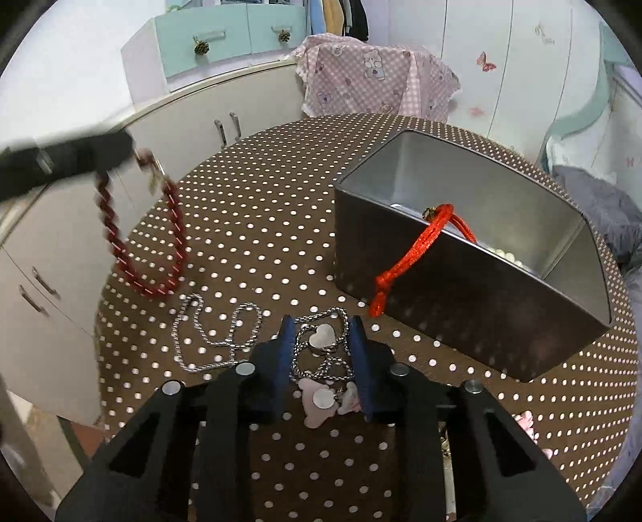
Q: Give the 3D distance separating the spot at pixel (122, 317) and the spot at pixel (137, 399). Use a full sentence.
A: The straight-line distance between the spot at pixel (122, 317) and the spot at pixel (137, 399) is 0.063 m.
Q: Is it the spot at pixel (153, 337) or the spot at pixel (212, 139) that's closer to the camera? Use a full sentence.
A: Of the spot at pixel (212, 139) and the spot at pixel (153, 337), the one nearer the lens is the spot at pixel (153, 337).
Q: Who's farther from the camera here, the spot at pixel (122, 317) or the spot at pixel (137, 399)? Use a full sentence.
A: For the spot at pixel (122, 317) versus the spot at pixel (137, 399), the deeper object is the spot at pixel (122, 317).
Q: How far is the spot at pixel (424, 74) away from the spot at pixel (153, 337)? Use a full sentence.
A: Taking depth into account, the spot at pixel (424, 74) and the spot at pixel (153, 337) are 1.093 m apart.
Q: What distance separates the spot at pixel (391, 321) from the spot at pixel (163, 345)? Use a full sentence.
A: The spot at pixel (163, 345) lies at a distance from the spot at pixel (391, 321) of about 0.132 m.
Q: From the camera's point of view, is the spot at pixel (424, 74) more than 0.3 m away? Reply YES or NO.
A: YES
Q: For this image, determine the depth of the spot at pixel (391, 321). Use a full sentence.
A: The estimated depth of the spot at pixel (391, 321) from the camera is 0.127 m.
